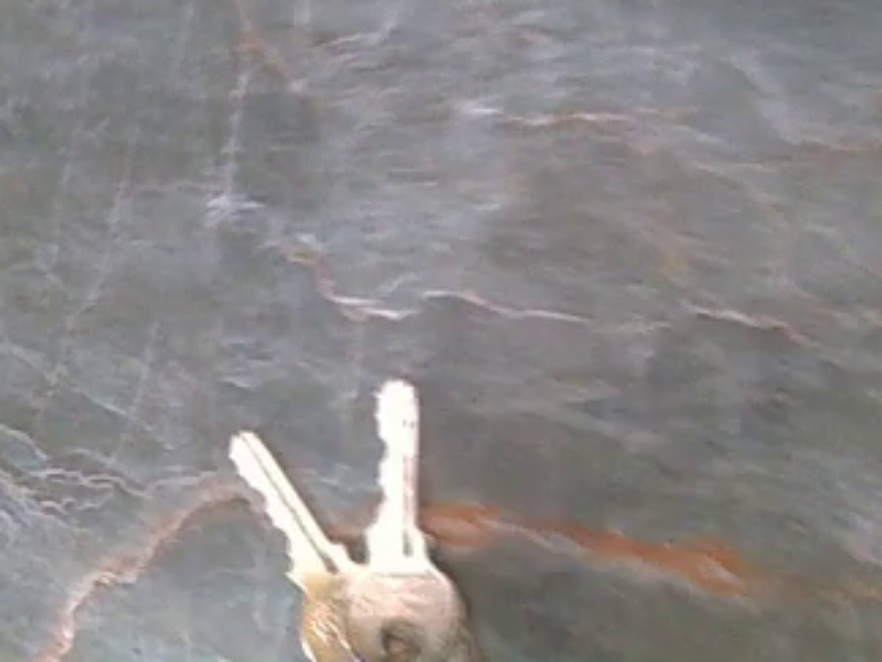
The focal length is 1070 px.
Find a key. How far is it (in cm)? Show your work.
Pixel: (322, 559)
Endpoints: (228, 448), (331, 582)
Size in pixels = √((331 − 228)² + (582 − 448)²) = 169 px
Physical size ≈ 2.4 cm
Distance = focal length × physical size / size in pixels = 1070 × 2.4 / 169 = 15.2 cm
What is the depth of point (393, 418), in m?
0.147
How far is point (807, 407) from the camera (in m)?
0.132
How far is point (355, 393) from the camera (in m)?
0.149
